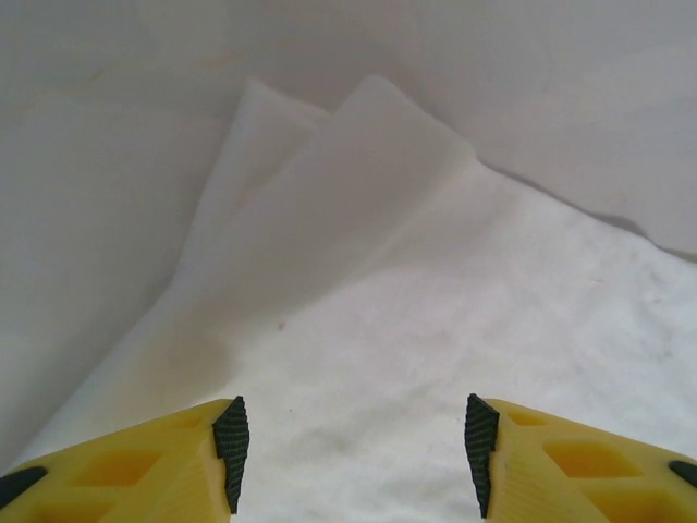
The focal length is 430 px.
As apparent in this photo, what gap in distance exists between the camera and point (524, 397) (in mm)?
144

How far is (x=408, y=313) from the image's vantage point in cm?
13.0

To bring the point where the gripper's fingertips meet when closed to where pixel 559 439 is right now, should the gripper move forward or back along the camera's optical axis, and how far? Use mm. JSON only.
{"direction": "back", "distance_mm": 23}

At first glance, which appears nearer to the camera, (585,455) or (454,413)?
(585,455)

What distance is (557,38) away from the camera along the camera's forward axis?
12.9 cm

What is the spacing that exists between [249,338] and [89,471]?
58mm

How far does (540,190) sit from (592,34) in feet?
0.166

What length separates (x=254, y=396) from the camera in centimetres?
12.2

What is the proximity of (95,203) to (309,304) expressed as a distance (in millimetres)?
61

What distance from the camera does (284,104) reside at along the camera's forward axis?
0.113 m

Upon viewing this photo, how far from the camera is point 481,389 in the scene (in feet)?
0.457

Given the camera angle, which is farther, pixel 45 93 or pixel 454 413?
pixel 454 413

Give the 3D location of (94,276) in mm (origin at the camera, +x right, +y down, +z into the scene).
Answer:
(-65, 4, 108)

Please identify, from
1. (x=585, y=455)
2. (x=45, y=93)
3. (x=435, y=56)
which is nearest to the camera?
(x=585, y=455)

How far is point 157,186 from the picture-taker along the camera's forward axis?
0.356 feet

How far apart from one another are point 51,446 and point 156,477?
0.073 metres

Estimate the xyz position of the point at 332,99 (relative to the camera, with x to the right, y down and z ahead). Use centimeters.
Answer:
(-0.4, -4.4, 11.6)

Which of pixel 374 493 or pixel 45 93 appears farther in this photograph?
pixel 374 493

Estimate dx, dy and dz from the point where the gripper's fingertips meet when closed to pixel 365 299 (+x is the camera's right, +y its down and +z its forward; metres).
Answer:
(0.003, -0.024, 0.032)

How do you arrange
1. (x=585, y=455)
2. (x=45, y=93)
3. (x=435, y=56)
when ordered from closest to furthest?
(x=585, y=455), (x=45, y=93), (x=435, y=56)

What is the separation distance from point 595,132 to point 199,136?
121 mm

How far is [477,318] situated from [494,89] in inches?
2.74

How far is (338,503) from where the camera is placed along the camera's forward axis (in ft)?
0.435

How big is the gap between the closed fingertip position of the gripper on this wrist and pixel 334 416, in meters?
0.037

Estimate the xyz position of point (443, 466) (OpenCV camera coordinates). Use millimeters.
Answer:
(31, 68, 140)

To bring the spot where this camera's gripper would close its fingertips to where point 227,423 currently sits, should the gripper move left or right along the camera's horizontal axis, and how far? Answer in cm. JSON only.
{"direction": "left", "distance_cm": 2.5}

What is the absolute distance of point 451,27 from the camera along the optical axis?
0.397ft
